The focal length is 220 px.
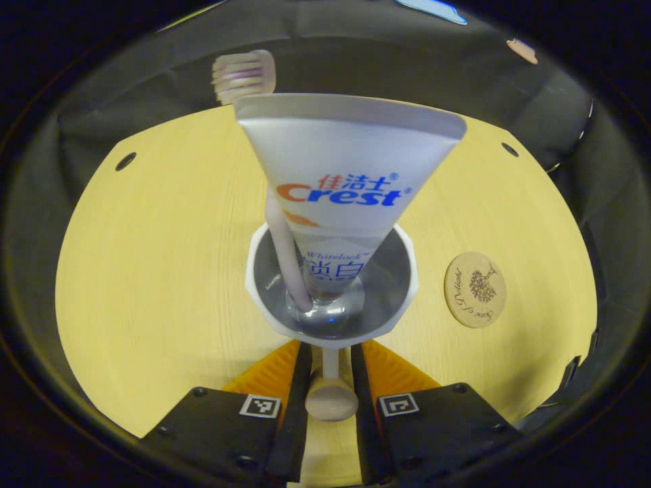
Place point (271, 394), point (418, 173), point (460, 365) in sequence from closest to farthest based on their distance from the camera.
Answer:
point (418, 173), point (271, 394), point (460, 365)

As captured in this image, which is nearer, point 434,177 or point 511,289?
point 511,289

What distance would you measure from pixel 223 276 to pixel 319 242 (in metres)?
0.174

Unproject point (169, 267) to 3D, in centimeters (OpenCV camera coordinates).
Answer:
(-18.9, 3.0, 21.2)

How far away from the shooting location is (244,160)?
284 mm

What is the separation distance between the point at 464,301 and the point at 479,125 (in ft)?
1.948

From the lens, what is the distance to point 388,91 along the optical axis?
0.386 m

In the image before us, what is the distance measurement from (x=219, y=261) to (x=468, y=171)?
42.5 centimetres

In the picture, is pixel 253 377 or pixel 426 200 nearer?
pixel 253 377

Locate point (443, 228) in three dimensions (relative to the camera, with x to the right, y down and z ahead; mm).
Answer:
(155, -25, 256)

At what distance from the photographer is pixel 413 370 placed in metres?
0.092

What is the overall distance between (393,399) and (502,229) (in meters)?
0.342

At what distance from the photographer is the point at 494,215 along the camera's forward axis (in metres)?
0.275

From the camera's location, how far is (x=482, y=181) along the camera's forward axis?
0.306m

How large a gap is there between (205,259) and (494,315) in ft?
1.206

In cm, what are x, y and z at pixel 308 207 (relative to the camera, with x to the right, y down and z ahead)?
(-0.5, -1.2, 6.4)

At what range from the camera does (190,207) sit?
0.246 m

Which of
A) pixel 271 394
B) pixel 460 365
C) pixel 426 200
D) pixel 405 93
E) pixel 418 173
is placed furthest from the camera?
pixel 405 93

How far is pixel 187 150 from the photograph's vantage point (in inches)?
11.85

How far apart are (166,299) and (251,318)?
4.42 inches

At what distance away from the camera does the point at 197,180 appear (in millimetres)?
266

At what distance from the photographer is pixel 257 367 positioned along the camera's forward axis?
99 mm

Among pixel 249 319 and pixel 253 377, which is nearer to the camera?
pixel 253 377
